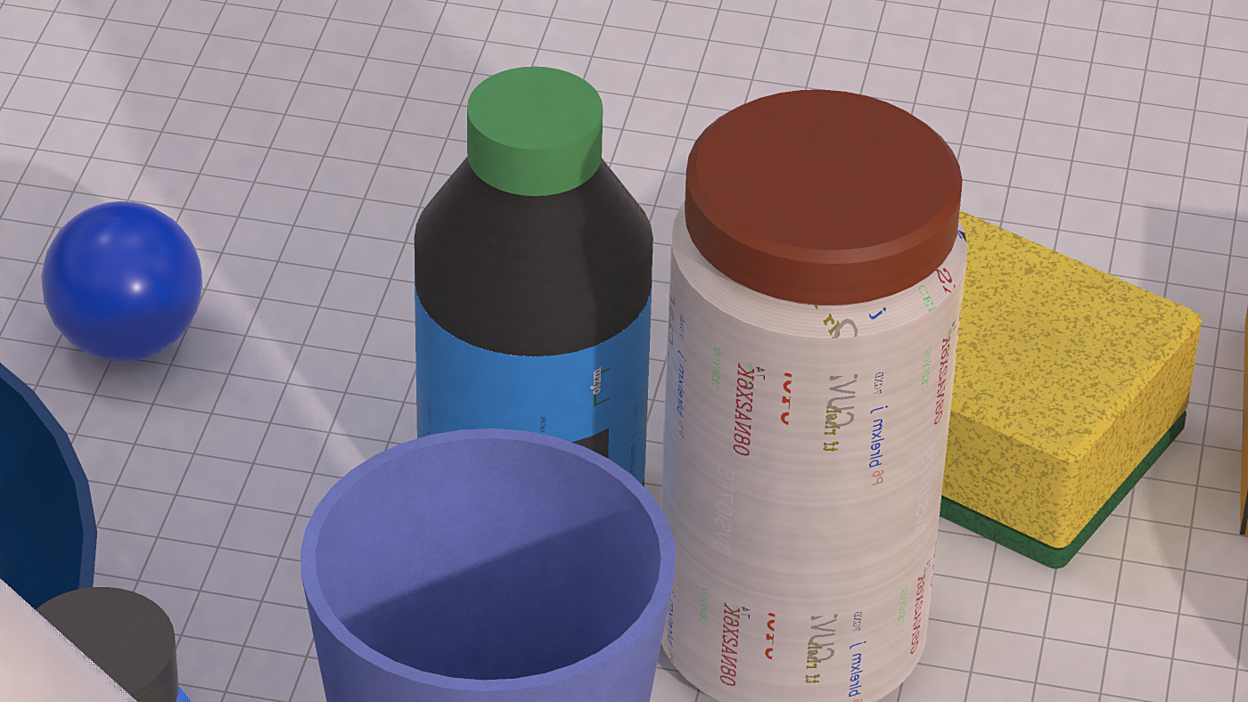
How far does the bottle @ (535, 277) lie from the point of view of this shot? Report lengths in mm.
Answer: 847 millimeters.
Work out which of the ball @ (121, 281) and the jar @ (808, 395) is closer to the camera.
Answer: The jar.
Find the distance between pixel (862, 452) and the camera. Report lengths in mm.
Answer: 814 millimeters.
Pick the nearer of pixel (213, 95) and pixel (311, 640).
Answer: Pixel (311, 640).
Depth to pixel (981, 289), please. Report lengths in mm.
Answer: 932 millimeters.
